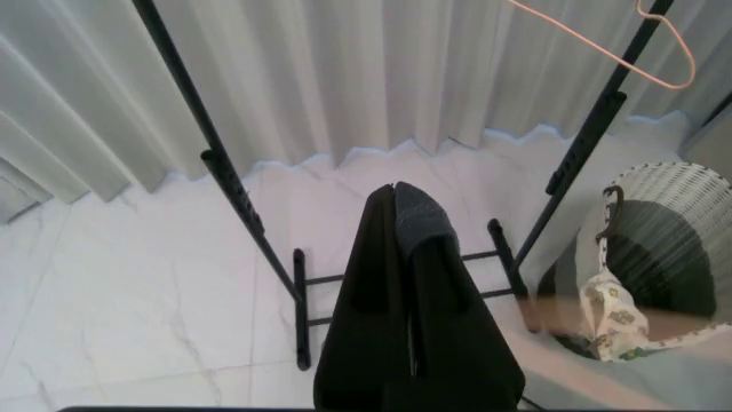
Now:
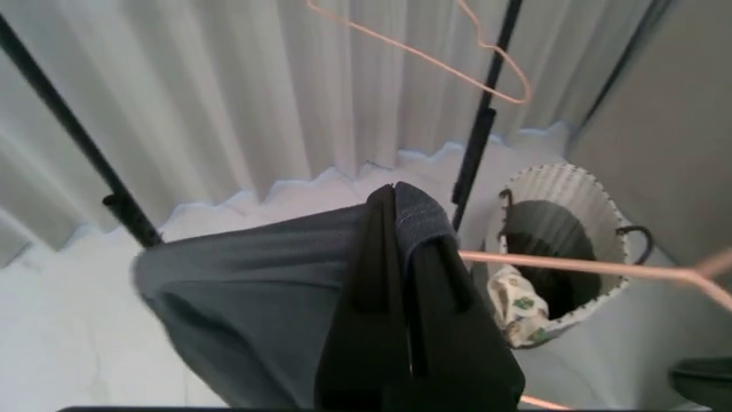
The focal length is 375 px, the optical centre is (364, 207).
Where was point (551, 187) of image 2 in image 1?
[667, 188]
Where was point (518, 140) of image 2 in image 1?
[625, 128]
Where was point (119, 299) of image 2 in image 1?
[199, 244]
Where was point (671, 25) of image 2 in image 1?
out of view
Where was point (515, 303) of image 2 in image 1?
[611, 316]
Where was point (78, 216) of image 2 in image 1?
[169, 162]
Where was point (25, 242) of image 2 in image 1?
[126, 181]
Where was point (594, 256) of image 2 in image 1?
[709, 275]
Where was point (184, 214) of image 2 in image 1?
[263, 171]
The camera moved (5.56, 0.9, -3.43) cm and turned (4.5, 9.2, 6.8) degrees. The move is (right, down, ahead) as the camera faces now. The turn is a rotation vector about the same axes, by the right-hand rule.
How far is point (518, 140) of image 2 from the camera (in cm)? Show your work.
Same point in image 1: (625, 128)
Lens distortion: small
With the camera's turn undone = (625, 128) rotated by (-4.5, -9.2, -6.8) degrees = (533, 140)
Disparity in x = 533 - 518 = 15 px
Pixels from centre = 533 - 364 = 169 px
Depth = (focal length × move right - pixels from centre × move ahead) / disparity = (375 × 5.56 - 169 × (-3.43)) / 15 = (2085 - (-579.67)) / 15 = 2664.67 / 15 = 177.6 cm
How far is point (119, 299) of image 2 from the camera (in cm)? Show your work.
Same point in image 1: (199, 244)
Lens distortion: small
With the camera's turn undone = (199, 244) rotated by (-4.5, -9.2, -6.8) degrees = (126, 304)
Disparity in x = 126 - 119 = 7 px, too small to triangulate
Estimated depth ≈ 128.4 cm
